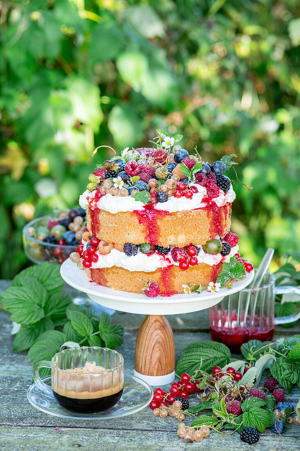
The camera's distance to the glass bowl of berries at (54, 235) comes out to 115.6 cm.
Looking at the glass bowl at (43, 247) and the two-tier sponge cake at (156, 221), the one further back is the glass bowl.
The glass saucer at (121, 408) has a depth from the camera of 88.5 cm.
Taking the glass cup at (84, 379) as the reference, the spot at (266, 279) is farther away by 20.4 cm.
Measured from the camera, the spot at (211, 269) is 93.7 cm away.
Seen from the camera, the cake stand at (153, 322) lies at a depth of 96.3 cm.
